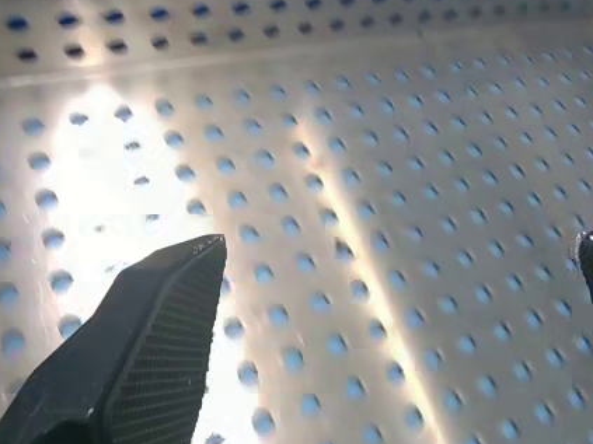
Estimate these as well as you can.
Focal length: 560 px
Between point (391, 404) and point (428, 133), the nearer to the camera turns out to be point (391, 404).
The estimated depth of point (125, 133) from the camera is 22.4 cm.
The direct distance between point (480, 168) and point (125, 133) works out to 15.7 cm.
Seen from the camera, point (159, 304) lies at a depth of 7.4 cm.
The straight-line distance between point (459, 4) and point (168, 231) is 18.3 cm.
